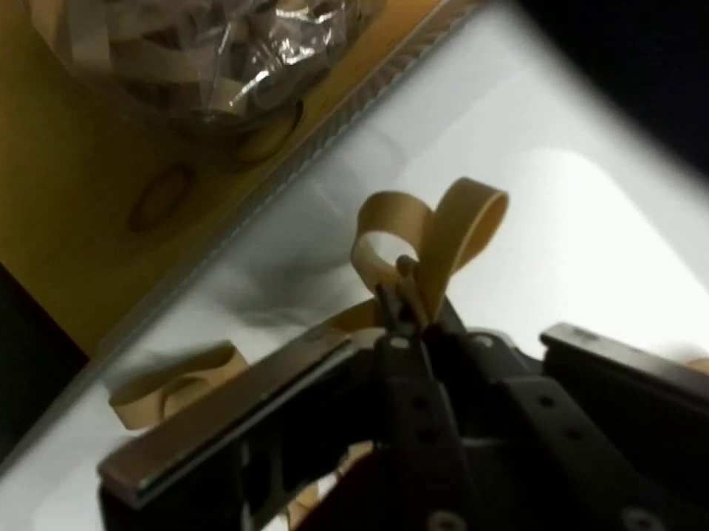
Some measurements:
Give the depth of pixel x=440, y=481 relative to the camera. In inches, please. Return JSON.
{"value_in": 3.1}
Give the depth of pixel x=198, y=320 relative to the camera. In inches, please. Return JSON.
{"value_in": 8.5}
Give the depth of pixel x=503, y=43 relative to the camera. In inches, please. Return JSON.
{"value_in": 6.8}
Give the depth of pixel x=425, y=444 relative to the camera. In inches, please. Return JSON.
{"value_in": 3.4}
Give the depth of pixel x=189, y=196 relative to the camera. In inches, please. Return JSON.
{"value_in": 14.3}
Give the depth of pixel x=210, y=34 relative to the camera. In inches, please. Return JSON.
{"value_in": 8.0}
